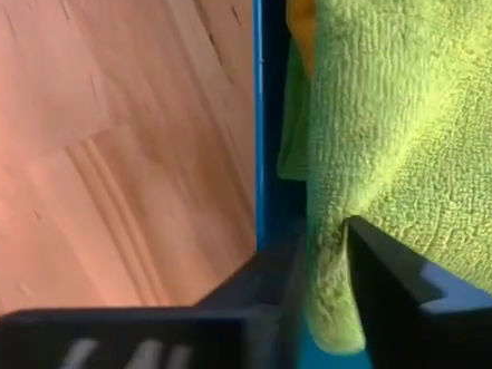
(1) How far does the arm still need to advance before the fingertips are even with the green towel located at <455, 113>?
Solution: 3.2 centimeters.
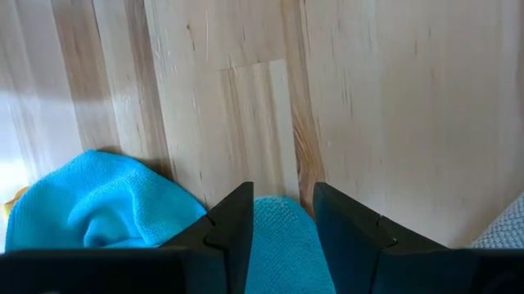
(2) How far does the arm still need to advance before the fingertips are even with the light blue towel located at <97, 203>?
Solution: 7.5 centimeters.
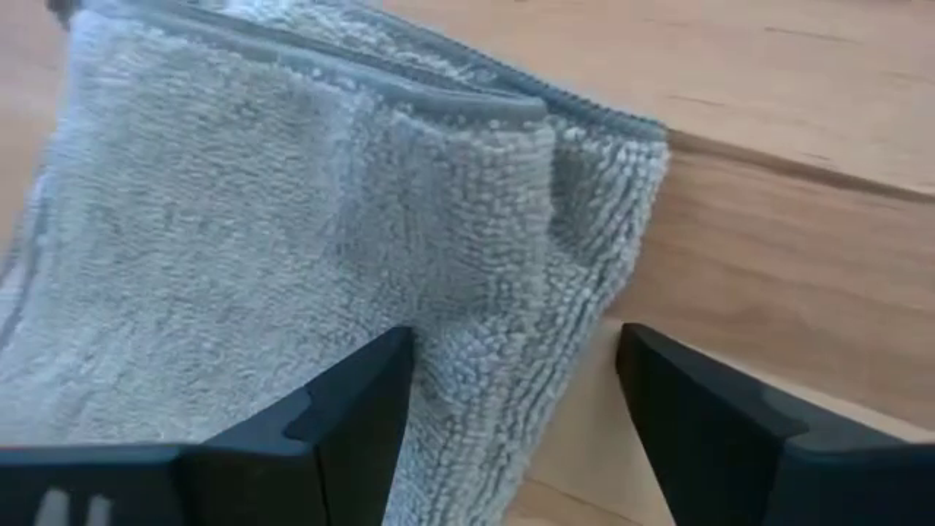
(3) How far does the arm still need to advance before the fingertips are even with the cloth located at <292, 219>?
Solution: 1.6 centimeters.
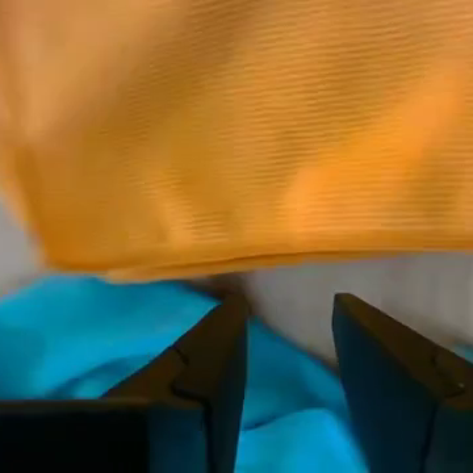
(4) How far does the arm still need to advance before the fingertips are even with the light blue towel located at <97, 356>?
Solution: 5.4 centimeters.
